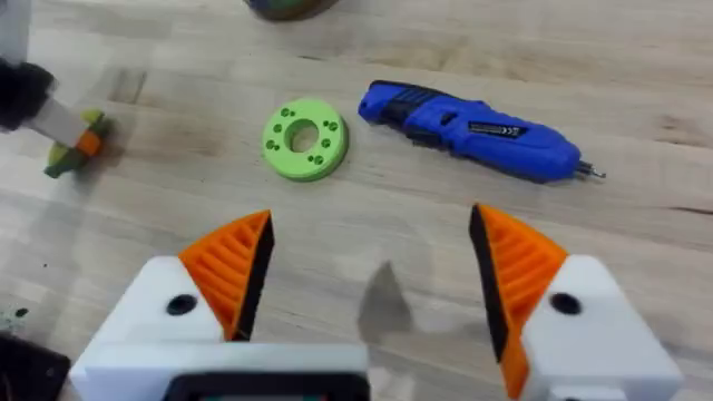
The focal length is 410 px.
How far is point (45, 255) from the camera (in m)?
0.467
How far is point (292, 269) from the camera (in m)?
0.403
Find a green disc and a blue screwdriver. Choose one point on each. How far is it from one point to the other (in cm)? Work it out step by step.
Green disc: at (301, 166), depth ≈ 40.9 cm
Blue screwdriver: at (516, 145), depth ≈ 34.9 cm
Offset in the image plane ≈ 19.3 cm
Depth offset = 40.9 - 34.9 = 6.0 cm
Distance = √(offset in the image plane² + depth offset²) = √(19.3² + 6.0²) = 20.2 cm
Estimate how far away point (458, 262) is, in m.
0.372
